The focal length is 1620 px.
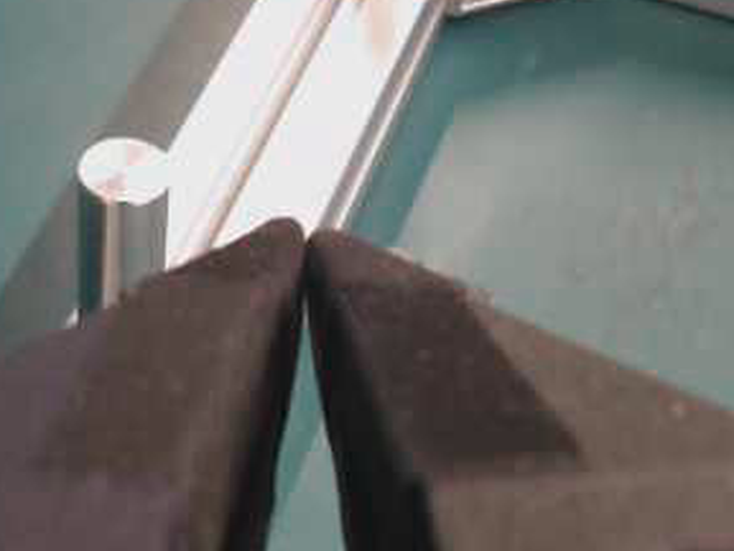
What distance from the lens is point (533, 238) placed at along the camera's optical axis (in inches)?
12.78

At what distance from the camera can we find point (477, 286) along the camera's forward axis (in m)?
0.32

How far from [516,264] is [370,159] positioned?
3.5 cm

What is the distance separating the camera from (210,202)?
27.4 centimetres

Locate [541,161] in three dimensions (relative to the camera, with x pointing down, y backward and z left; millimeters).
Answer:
(-24, -338, -36)

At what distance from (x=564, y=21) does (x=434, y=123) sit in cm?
4.6

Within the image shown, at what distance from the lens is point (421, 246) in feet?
1.05

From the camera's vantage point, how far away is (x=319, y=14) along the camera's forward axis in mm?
309

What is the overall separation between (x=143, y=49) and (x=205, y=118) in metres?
0.07

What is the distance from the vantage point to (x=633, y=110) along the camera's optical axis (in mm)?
351

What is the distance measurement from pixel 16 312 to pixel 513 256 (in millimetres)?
97

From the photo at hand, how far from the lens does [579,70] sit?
357mm

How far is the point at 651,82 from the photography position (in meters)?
0.36

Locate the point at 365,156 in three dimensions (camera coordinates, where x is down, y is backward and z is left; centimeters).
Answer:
(-2.3, -31.3, 0.0)

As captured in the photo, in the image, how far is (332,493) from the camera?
0.924ft

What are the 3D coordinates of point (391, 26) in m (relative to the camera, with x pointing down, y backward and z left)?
(-0.048, -0.312, -0.005)
